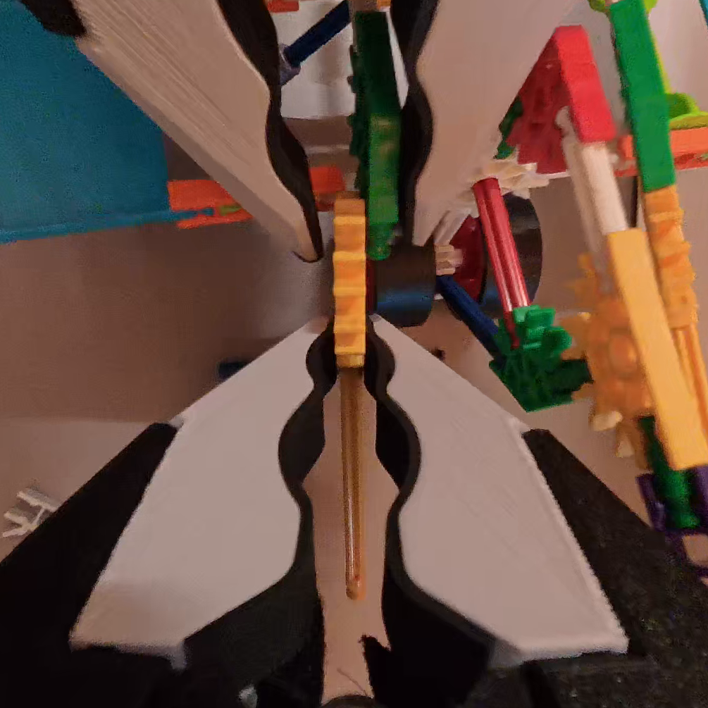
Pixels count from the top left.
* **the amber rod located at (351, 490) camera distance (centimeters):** 15
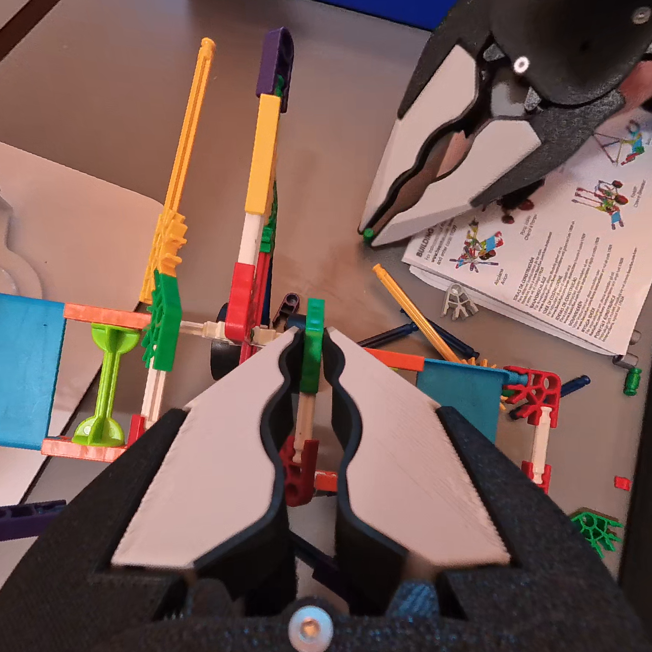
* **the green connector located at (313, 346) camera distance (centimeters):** 14
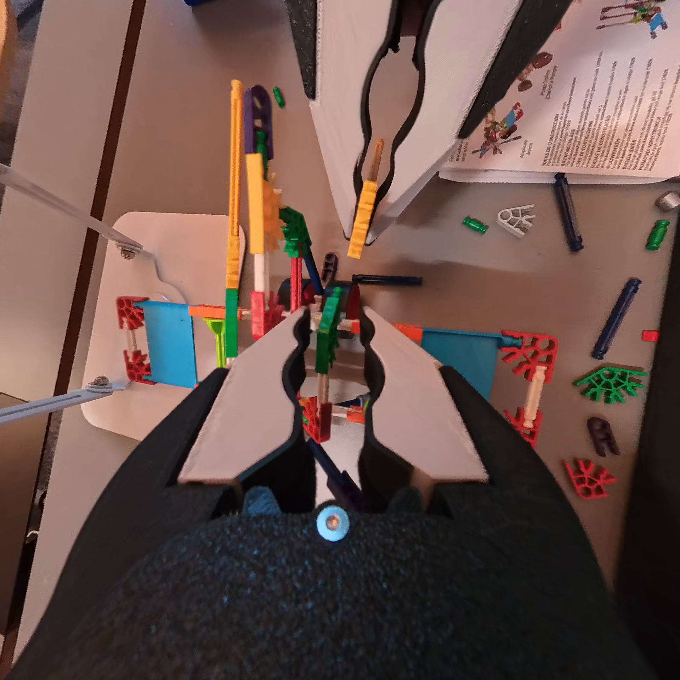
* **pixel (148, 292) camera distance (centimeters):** 28
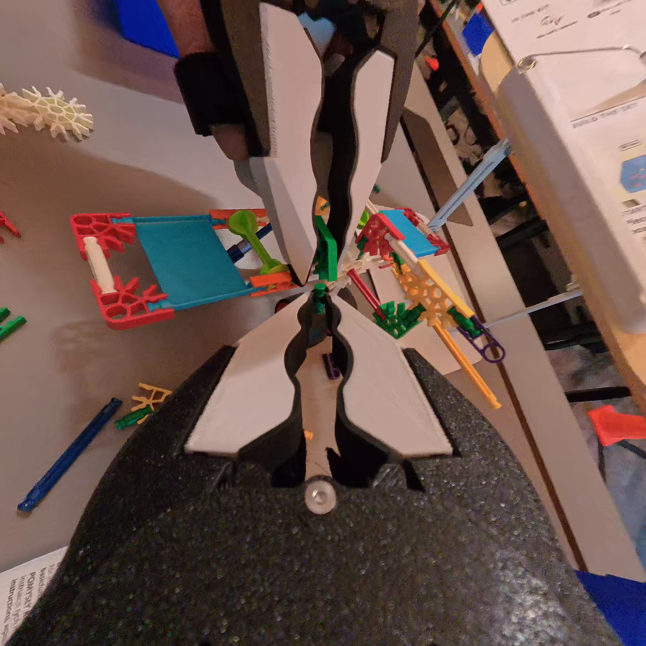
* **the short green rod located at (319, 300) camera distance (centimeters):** 14
